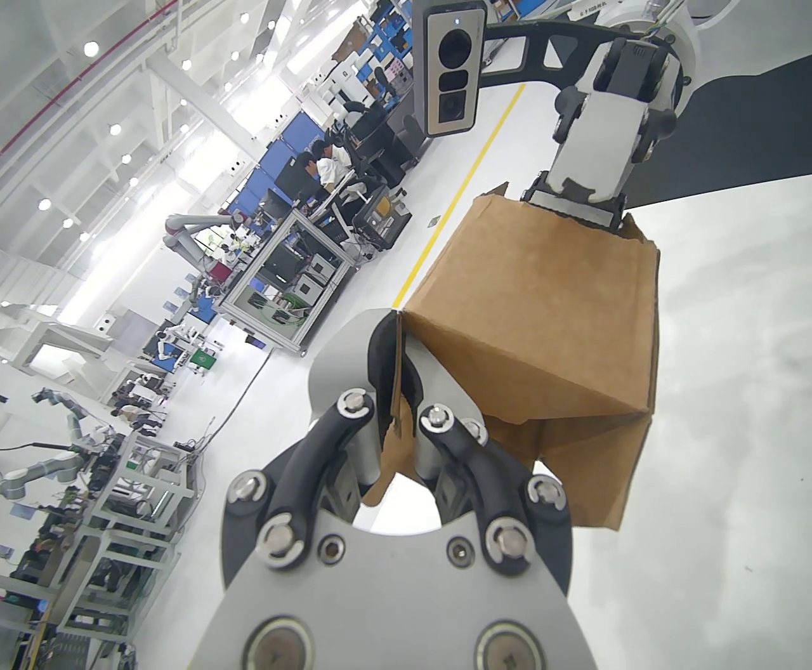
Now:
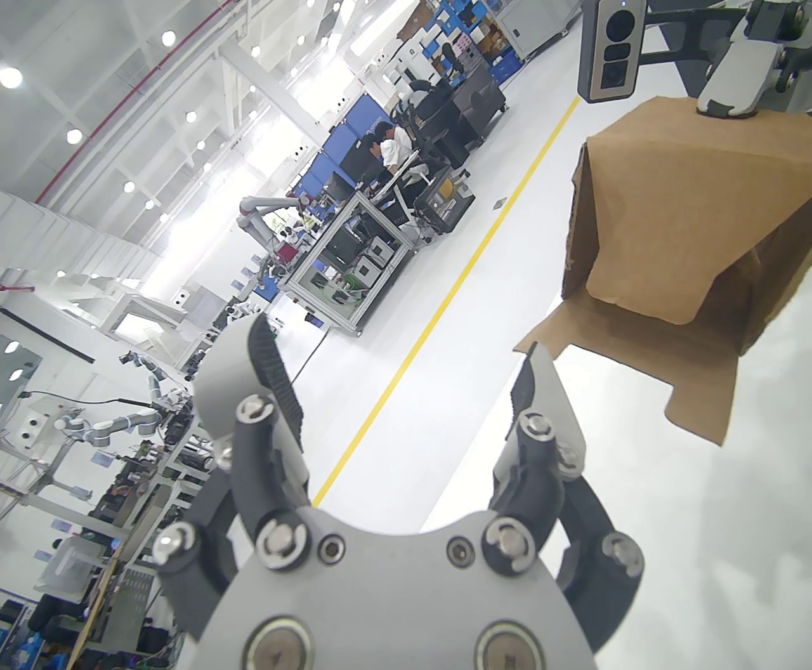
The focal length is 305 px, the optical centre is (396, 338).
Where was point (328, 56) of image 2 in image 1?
[264, 72]
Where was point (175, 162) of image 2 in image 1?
[97, 177]
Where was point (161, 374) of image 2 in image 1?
[81, 412]
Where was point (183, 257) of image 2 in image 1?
[106, 279]
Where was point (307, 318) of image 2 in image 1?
[248, 340]
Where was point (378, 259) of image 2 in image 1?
[319, 276]
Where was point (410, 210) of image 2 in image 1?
[349, 228]
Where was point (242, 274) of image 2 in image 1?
[176, 295]
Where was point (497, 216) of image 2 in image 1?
[432, 232]
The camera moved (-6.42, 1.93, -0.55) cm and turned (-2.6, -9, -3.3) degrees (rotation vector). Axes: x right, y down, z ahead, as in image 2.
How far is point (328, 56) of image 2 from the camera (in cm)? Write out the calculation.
In image 1: (264, 72)
Lens distortion: too large to triangulate
Estimated depth ~ 737.4 cm
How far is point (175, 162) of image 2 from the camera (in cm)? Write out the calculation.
In image 1: (97, 177)
Lens distortion: too large to triangulate
Estimated depth ~ 720.4 cm
